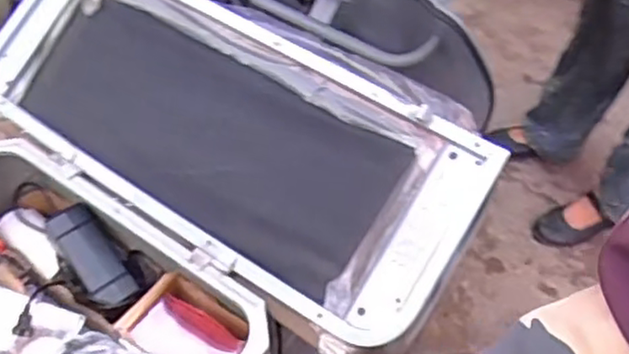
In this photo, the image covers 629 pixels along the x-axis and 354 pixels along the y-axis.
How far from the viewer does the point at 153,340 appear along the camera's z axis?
2.914ft

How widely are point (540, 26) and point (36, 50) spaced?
151.7 cm

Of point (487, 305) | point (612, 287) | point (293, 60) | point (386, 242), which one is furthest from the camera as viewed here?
point (487, 305)

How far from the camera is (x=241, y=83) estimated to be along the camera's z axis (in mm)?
936

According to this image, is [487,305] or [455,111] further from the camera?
[487,305]

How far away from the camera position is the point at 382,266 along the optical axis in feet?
2.722

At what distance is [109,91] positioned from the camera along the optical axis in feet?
3.185

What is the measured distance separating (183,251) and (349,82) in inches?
12.09

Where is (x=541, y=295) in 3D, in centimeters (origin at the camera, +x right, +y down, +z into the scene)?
(49.3, 25.6, 147.6)

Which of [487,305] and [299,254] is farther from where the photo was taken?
[487,305]

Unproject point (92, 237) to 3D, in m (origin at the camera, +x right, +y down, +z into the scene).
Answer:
(-0.316, 0.084, 0.977)

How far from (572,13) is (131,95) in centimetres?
154.3

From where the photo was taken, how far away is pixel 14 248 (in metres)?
1.029

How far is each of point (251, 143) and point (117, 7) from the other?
0.306 meters

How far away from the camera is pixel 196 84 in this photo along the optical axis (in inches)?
37.54

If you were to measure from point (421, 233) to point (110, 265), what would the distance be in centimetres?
44.7

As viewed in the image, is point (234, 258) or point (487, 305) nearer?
point (234, 258)

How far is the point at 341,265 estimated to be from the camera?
0.853 metres

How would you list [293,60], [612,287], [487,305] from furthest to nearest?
[487,305] → [293,60] → [612,287]

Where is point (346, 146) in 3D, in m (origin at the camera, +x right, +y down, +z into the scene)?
(0.043, -0.041, 0.891)

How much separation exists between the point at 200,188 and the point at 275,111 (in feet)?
0.481

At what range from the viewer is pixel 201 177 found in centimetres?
92.8

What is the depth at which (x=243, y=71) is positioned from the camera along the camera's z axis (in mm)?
935
